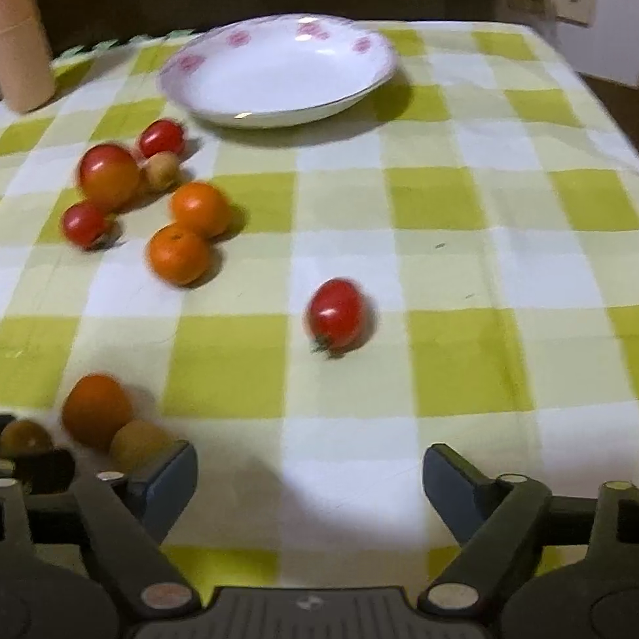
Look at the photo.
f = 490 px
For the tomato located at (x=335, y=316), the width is 3 cm.
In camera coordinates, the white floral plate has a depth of 36 cm.
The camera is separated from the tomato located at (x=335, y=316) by 21 cm.
